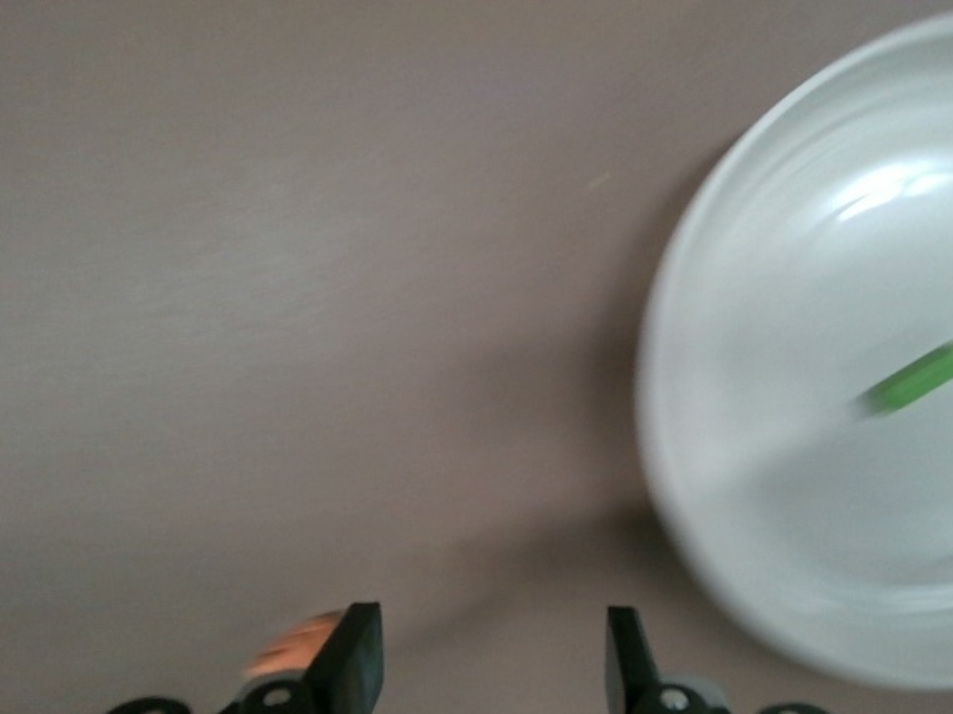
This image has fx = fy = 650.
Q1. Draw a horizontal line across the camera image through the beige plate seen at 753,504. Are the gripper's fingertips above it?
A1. no

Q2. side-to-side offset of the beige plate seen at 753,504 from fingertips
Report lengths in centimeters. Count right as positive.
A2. 8

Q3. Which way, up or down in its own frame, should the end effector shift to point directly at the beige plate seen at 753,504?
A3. up

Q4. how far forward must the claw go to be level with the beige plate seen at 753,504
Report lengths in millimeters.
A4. 52

